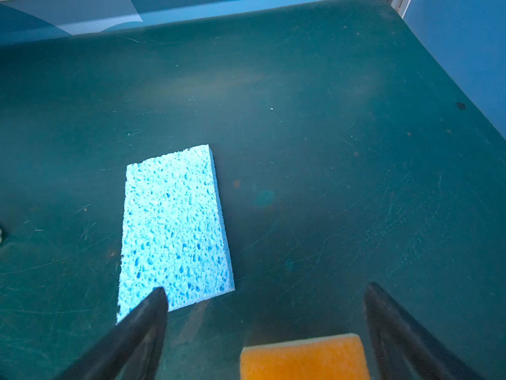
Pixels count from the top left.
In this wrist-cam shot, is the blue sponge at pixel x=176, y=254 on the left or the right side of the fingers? left
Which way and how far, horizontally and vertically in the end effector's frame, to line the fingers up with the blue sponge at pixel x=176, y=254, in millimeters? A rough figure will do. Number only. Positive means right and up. -60, -29
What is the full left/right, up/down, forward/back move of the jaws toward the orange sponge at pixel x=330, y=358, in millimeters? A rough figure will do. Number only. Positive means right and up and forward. 40, -53, 2
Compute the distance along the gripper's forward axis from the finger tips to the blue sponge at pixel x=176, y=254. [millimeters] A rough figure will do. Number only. 52
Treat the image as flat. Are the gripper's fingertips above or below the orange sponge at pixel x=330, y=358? above
